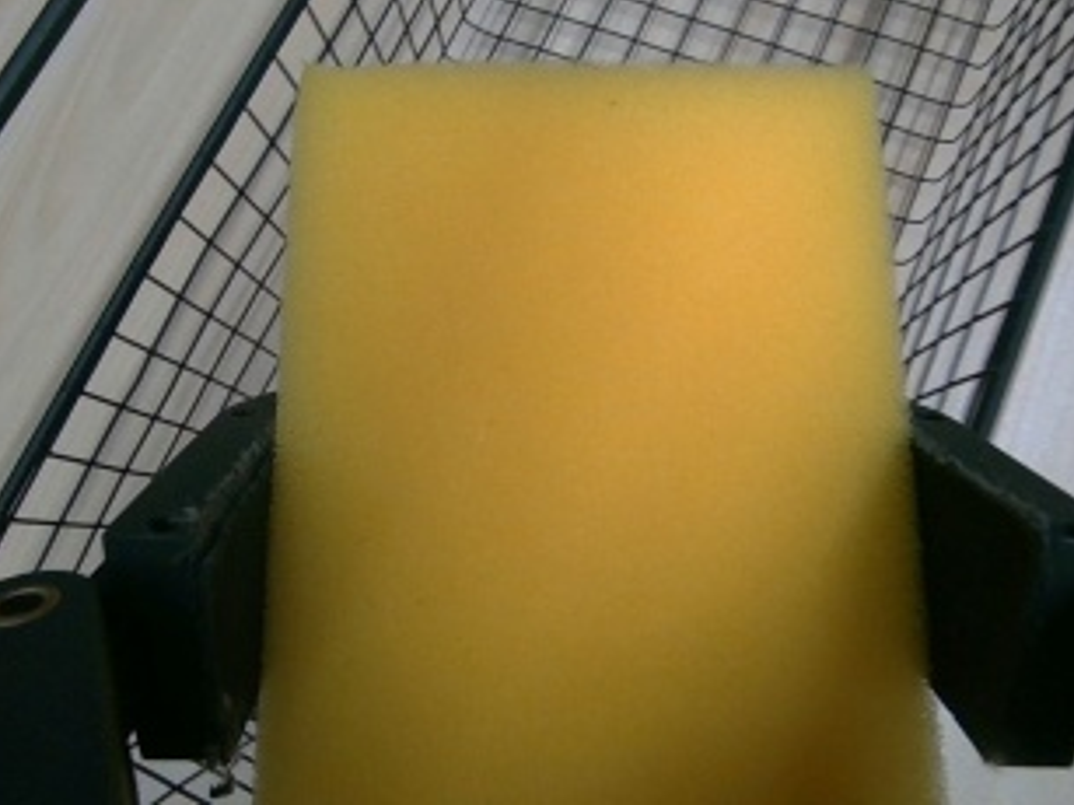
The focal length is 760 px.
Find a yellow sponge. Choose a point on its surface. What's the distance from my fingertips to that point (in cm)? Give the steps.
Where the fingertips would meet: pixel (576, 428), depth ≈ 11.2 cm
Yellow sponge: pixel (589, 421), depth ≈ 7.8 cm
Ahead = object depth - fingertip depth = 7.8 - 11.2 = -3.4 cm
Right of the fingertips ≈ -0.2 cm
Down from the fingertips ≈ -0.3 cm
Straight-line distance = √(ahead² + right² + down²) = √((-3.4)² + (-0.2)² + (-0.3)²) = 3.4 cm
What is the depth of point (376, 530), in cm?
7.7
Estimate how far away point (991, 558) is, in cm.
7.0
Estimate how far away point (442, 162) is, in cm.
8.2
